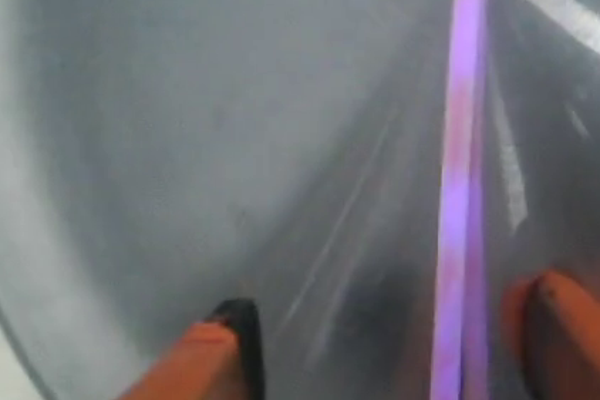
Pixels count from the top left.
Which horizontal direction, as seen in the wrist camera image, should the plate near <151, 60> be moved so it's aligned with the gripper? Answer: Right.
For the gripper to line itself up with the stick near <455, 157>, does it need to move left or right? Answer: Right.
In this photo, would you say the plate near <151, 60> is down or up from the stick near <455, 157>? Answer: Up.
